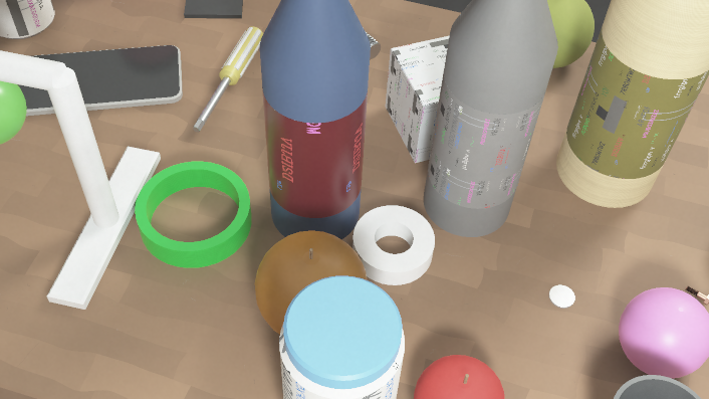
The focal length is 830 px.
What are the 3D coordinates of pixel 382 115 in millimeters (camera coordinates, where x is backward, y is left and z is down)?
(-791, -26, -80)

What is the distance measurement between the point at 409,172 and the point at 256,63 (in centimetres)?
20.0

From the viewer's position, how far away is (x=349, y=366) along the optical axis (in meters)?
0.470

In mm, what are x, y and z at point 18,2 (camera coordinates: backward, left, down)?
(-801, 322, -189)

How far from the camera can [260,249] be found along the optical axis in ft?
2.268

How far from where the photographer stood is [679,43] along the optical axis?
1.913 ft

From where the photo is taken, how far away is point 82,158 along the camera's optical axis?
615 mm

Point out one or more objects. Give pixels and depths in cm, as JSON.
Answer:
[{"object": "phone", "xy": [116, 78], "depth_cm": 79.6}]

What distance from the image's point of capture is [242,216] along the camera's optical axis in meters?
0.682

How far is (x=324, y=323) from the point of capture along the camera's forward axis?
1.596 feet

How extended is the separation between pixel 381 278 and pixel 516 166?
5.50 inches

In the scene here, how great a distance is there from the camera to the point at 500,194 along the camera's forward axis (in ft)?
2.187

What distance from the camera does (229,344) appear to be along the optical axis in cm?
63.7

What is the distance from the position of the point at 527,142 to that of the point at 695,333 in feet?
0.596
